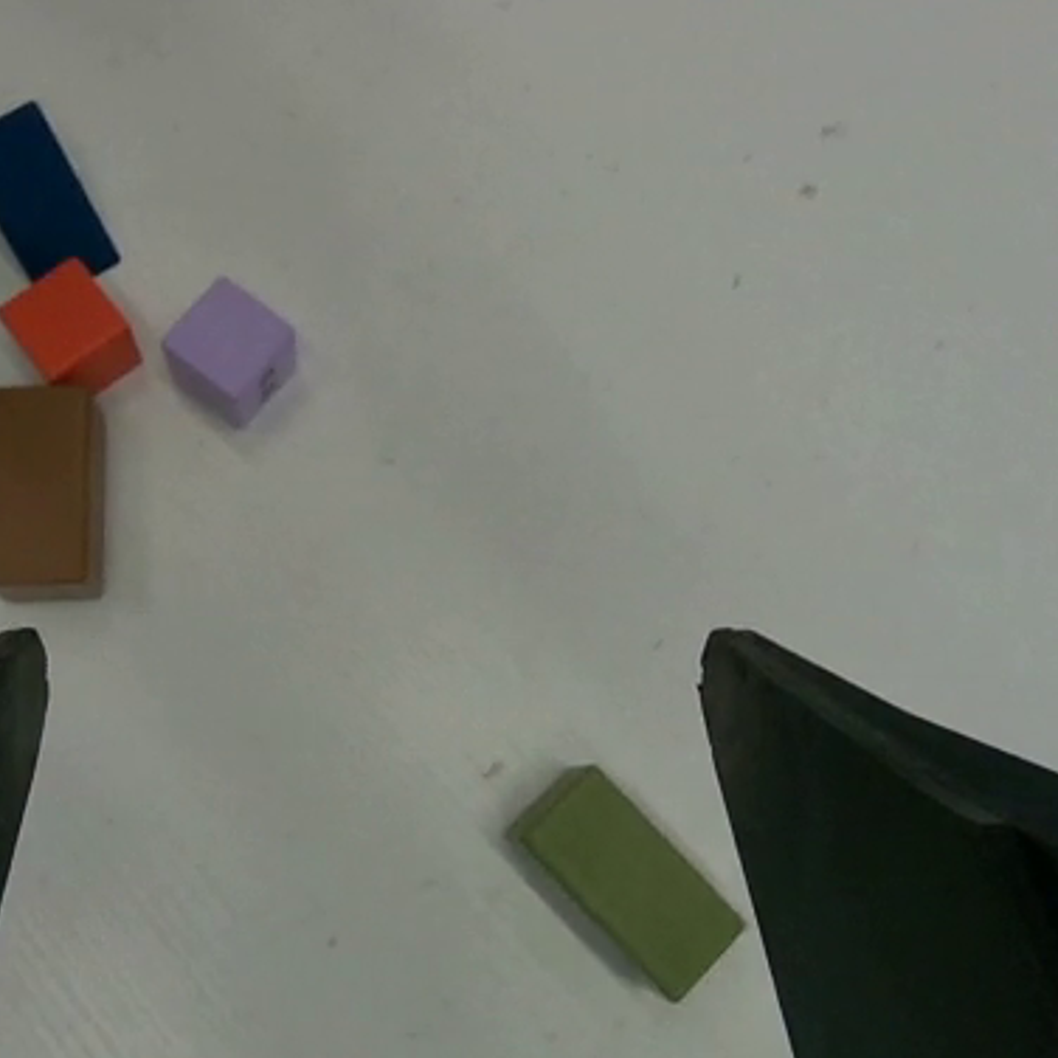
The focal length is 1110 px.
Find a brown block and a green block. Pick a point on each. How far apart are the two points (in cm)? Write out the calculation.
Brown block: pixel (43, 445), depth ≈ 31.2 cm
Green block: pixel (586, 834), depth ≈ 29.8 cm
Difference in the image plane ≈ 18.4 cm
Depth difference = 31.2 − 29.8 = 1.4 cm
Distance = √(difference in the image plane² + depth difference²) = √(18.4² + 1.4²) = 18.5 cm
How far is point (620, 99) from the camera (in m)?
0.384
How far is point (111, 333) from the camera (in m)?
0.325
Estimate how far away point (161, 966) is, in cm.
30.8
